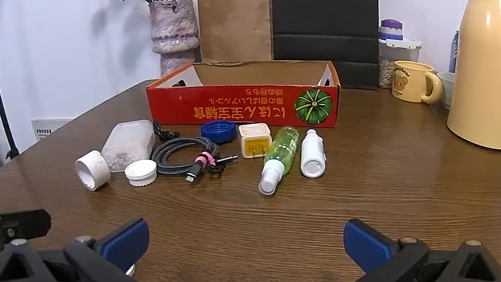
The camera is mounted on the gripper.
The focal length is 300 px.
need width of the charger
Answer in centimeters. Digits only.
4.2
Estimate depth: the charger. Answer in centimeters. Digits only.
38.9
Distance from the white bottle @ column 313, row 157 to the red box @ column 244, row 106? Answer in centimeters. Digits only.
18.6
How distant is the charger @ column 254, row 140 from the green spray bottle @ column 279, row 157? Answer in centimeters. Digits only.
5.6
